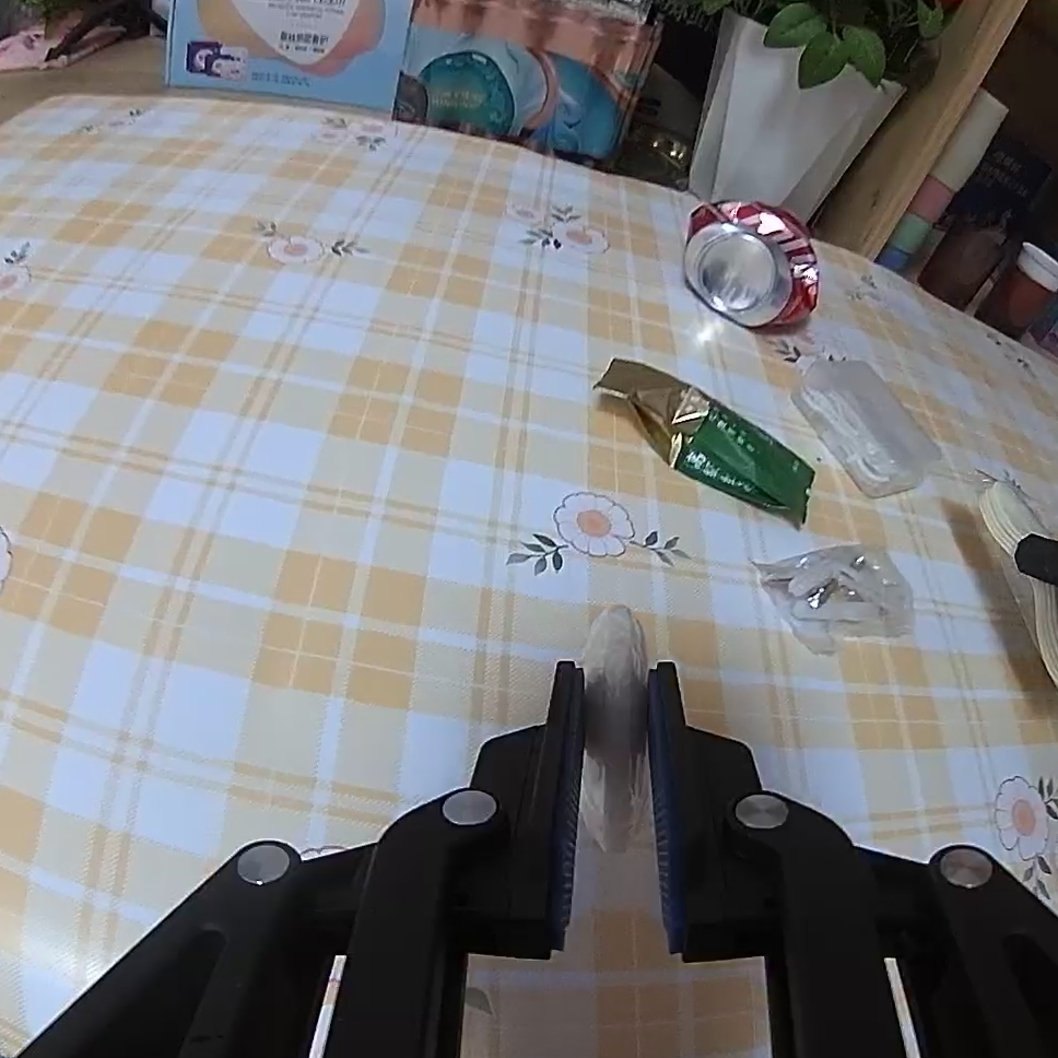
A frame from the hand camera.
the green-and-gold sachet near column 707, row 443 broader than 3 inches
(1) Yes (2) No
2
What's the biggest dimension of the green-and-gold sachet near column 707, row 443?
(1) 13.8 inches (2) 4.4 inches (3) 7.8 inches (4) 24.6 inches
2
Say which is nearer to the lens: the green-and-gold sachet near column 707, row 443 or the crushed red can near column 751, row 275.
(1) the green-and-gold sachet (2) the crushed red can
1
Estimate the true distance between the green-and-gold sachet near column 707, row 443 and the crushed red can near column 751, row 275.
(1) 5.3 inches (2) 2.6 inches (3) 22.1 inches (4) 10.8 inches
1
